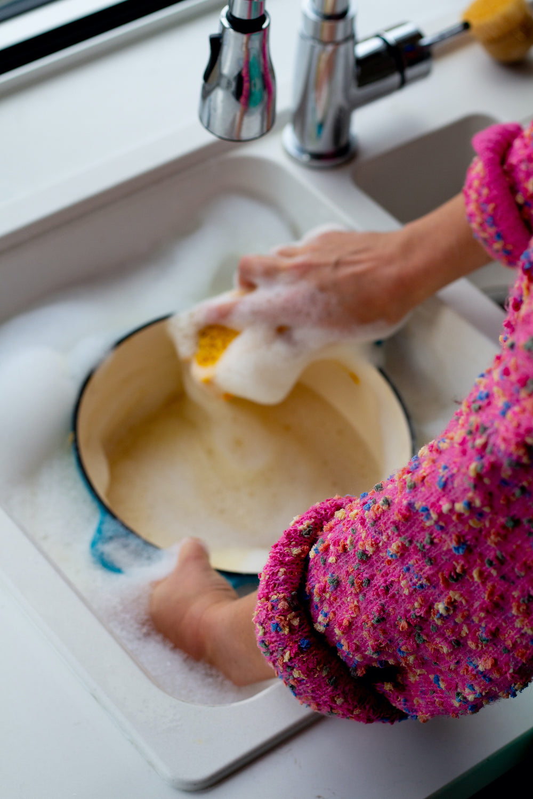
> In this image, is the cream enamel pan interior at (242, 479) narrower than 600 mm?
yes
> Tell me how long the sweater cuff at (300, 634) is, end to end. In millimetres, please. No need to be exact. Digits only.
112
